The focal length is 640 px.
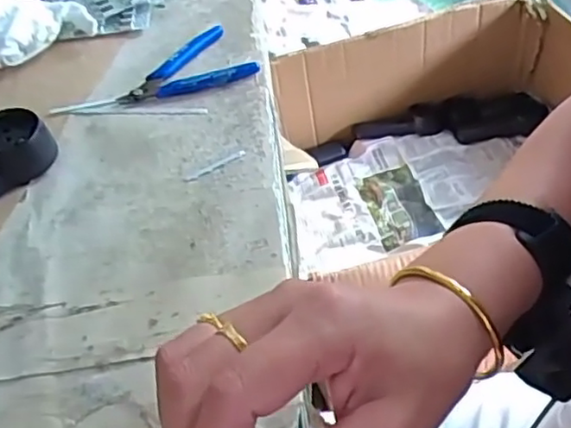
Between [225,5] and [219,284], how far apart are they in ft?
1.133

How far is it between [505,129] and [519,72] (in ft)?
0.344

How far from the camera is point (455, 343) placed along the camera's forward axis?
0.858 ft

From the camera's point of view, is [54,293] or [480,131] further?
[480,131]

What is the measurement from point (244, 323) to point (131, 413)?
17.0cm

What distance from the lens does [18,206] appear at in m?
0.505

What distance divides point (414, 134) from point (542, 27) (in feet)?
0.817

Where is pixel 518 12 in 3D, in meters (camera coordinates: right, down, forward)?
(0.353, -0.305, 0.956)

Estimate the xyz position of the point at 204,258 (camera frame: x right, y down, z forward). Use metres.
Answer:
(-0.056, 0.031, 0.441)

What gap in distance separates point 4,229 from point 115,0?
29.0 cm

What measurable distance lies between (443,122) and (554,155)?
710 mm

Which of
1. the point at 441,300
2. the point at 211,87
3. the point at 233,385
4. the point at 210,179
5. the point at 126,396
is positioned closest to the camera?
the point at 233,385

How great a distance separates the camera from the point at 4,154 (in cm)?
50.7

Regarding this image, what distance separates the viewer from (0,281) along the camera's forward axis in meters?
0.458

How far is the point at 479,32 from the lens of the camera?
3.196 ft

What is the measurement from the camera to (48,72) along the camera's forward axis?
62.1cm

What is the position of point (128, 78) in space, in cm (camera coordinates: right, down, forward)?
(-14.3, -12.3, 59.1)

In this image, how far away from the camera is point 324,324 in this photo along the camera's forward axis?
8.72 inches

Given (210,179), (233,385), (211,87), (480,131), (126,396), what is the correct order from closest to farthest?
(233,385) < (126,396) < (210,179) < (211,87) < (480,131)

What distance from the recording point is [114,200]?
0.495 m

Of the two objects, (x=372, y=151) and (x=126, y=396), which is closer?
(x=126, y=396)

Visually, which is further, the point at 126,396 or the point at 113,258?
the point at 113,258

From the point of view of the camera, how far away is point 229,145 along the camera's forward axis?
517 millimetres
